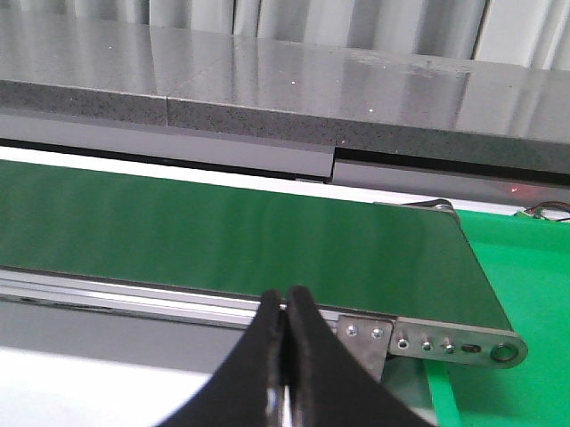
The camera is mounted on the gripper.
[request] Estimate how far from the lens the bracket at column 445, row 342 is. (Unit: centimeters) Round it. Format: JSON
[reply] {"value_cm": 27}
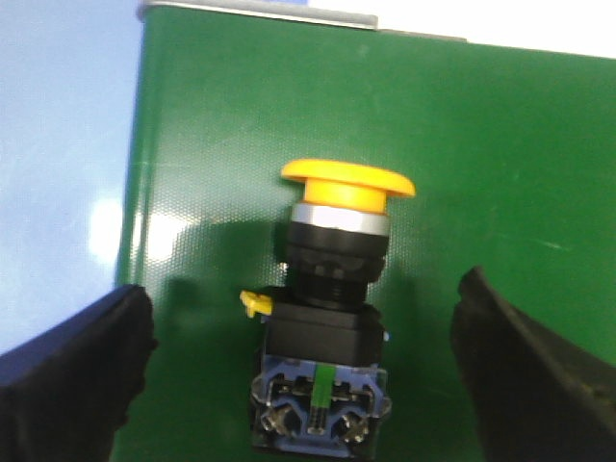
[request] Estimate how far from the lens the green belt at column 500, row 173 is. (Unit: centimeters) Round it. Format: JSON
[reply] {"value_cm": 17}
